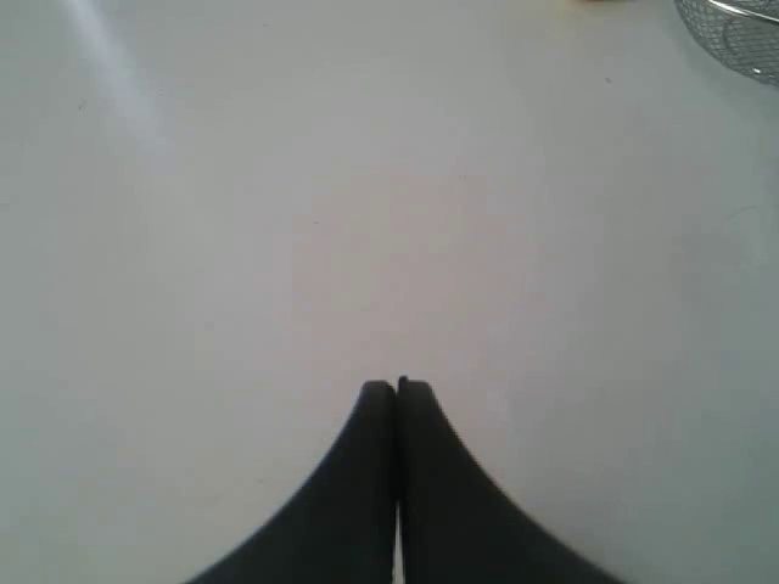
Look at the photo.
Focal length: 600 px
Prompt: Are my fingertips within 6 inches of the basket at (743, 31)?
Response: Nope.

